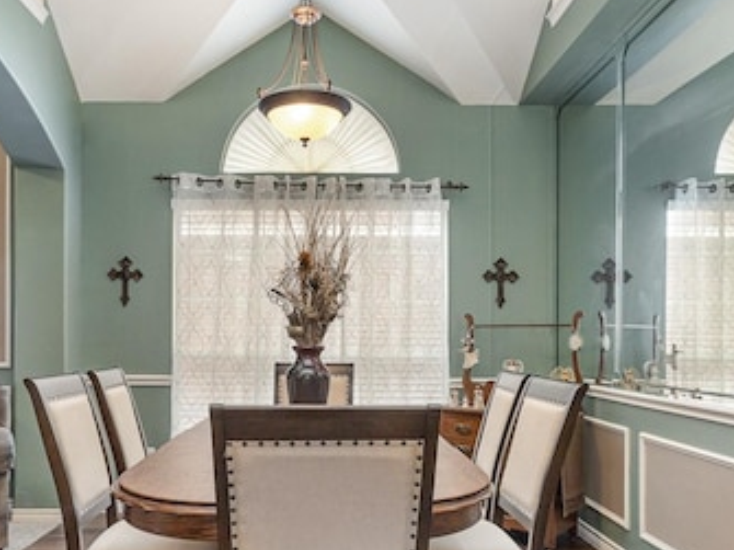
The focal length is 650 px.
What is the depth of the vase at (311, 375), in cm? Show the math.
Endpoints: (308, 346), (308, 404)
Physical span ≈ 22.2 cm
Span in pixels = 404 − 346 = 58 px
Distance = focal length × physical span / span in pixels = 650 × 22.2 / 58 = 248.8 cm
